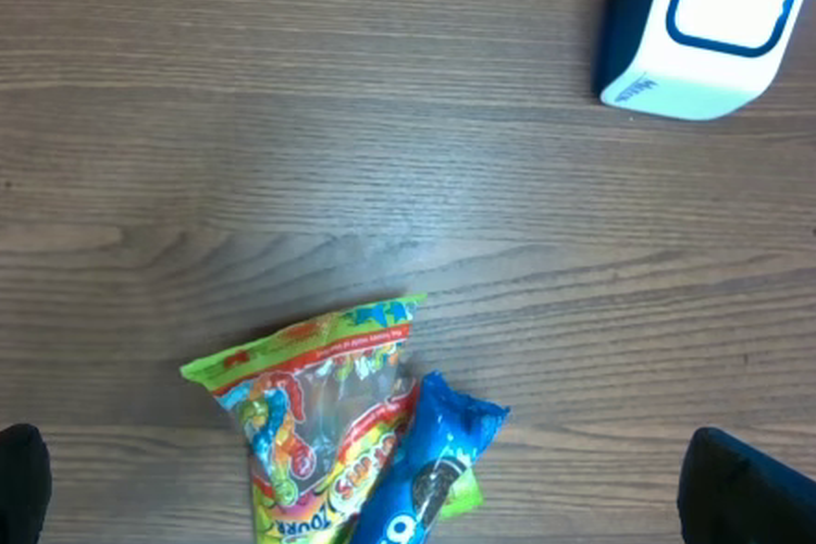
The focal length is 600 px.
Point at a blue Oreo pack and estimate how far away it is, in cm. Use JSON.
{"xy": [457, 420], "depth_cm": 34.2}
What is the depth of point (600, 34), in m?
0.413
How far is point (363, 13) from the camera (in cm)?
39.6
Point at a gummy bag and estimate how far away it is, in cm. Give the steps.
Location: (313, 393)
Edges: (298, 323), (362, 501)
Span in pixels = √((362 − 298)² + (501 − 323)²) = 189 px
Physical span ≈ 11.2 cm
Distance = focal length × physical span ÷ span in pixels = 600 × 11.2 ÷ 189 = 35.6 cm
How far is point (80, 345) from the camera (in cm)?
37.0
